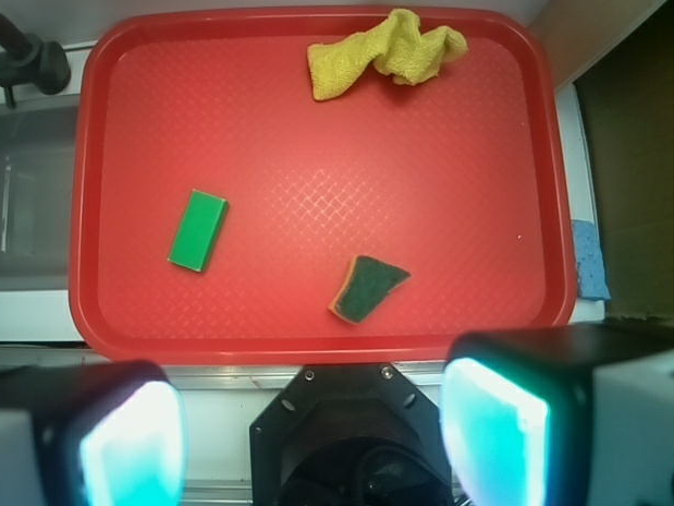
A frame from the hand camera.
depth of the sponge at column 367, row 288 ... 10.7 inches
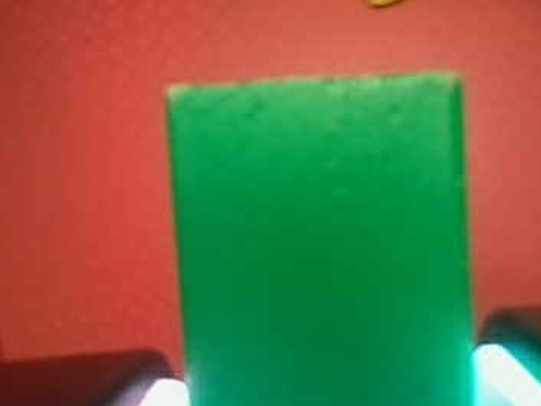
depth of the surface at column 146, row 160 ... 8.7 inches
